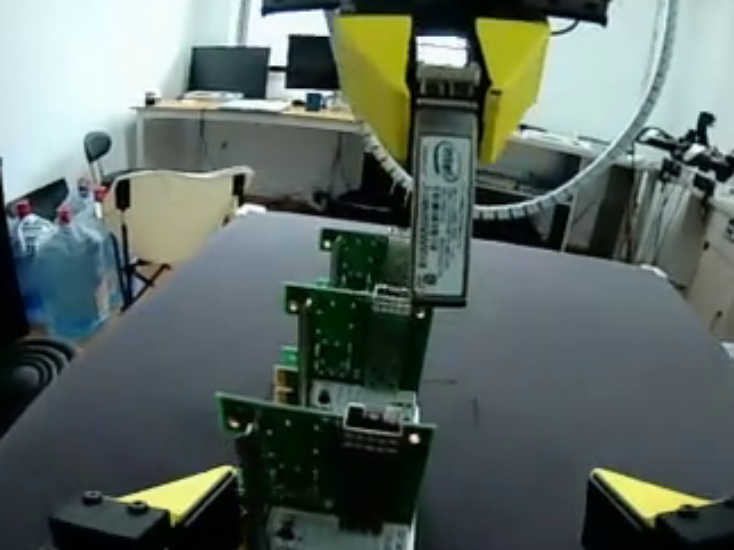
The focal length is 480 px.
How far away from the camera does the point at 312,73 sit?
2765 mm

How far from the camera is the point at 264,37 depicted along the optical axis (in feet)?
10.013

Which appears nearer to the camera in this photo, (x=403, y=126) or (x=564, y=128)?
(x=403, y=126)

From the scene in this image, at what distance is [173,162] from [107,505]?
339.0cm

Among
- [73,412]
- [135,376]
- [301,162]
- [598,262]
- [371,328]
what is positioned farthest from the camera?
[301,162]

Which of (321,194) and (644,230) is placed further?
(321,194)

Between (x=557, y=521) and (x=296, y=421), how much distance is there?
0.220 metres

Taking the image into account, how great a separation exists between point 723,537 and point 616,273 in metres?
0.693

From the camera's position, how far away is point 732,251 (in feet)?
5.099

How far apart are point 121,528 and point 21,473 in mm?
273

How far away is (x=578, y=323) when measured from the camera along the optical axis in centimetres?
50.6

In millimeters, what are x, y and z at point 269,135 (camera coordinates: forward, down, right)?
(3101, -945, -670)

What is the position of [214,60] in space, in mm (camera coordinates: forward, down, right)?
(2954, -1481, -1071)

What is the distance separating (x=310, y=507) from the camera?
14.6 cm

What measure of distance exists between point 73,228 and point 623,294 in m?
1.761

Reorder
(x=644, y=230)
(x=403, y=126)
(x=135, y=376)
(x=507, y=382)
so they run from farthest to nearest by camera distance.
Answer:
(x=644, y=230), (x=507, y=382), (x=135, y=376), (x=403, y=126)

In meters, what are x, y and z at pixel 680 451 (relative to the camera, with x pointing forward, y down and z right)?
(0.315, 0.145, 0.259)

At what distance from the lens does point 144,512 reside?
7.5 cm

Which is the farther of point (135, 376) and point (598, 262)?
point (598, 262)

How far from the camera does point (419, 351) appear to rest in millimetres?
206

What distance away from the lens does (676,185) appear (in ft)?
6.754

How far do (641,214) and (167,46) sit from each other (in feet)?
10.339

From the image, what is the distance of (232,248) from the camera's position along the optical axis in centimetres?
61.1
